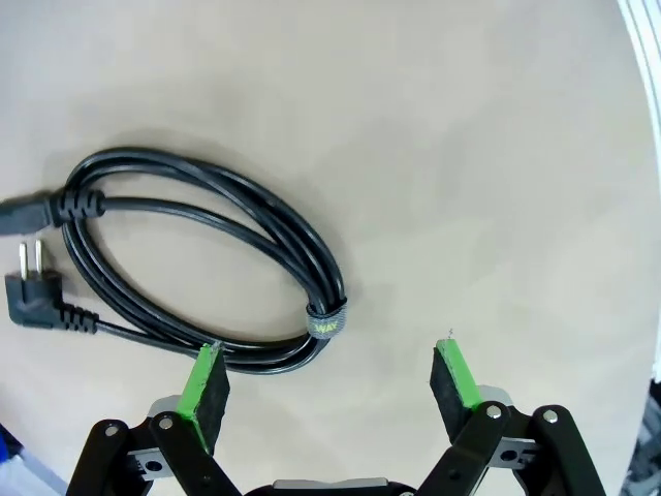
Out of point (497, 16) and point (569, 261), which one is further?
point (569, 261)

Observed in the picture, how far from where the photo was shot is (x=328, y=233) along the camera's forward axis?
0.565 ft

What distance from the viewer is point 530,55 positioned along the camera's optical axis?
5.36 inches

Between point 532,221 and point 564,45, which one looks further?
point 532,221

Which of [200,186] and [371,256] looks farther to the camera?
[371,256]

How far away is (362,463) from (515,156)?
23.0cm

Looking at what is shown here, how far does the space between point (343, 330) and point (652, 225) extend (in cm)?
20.6

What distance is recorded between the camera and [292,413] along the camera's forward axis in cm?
22.3

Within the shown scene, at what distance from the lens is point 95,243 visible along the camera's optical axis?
17.2 cm

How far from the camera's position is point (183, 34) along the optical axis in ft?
0.433

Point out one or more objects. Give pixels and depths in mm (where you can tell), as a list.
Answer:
- desk (464,155): 157 mm
- strapped power cable (322,321)

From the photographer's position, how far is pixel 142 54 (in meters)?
0.134

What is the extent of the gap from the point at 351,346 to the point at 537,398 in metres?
0.150

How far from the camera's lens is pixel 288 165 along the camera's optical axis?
15.8cm

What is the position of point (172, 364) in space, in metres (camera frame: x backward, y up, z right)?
(-0.205, -0.066, -0.094)

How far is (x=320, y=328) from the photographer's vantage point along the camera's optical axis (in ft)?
0.559

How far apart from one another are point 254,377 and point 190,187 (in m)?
0.115

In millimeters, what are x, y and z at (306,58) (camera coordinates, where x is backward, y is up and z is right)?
(-139, 80, -10)
